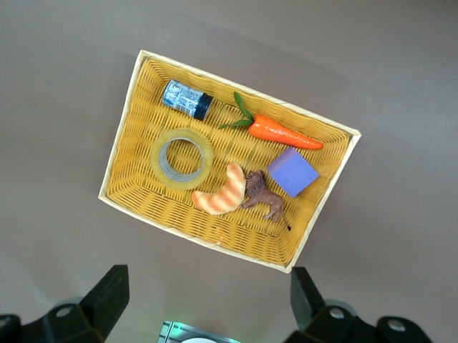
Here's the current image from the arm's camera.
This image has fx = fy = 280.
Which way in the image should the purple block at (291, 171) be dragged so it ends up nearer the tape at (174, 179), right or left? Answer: left
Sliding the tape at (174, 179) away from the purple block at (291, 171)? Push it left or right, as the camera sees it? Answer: left
